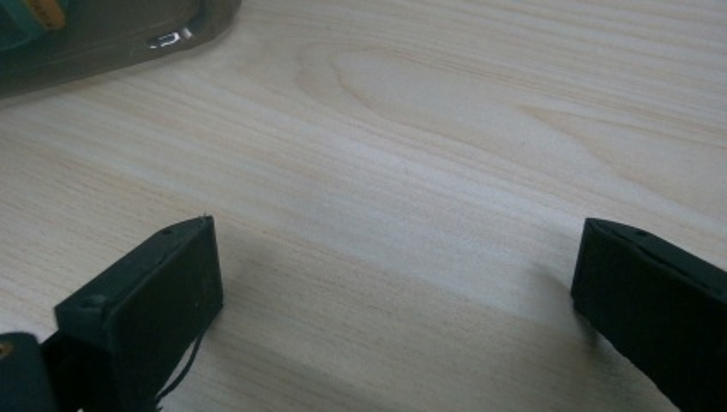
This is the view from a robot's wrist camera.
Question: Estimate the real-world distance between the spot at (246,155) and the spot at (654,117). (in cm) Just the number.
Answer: 14

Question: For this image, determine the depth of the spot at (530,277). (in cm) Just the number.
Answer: 10

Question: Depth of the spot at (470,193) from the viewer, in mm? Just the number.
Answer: 112

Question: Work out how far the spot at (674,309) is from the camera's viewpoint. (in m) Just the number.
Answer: 0.06

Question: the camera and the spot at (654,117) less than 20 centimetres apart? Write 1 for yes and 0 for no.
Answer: 1

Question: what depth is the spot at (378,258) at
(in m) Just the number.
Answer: 0.10

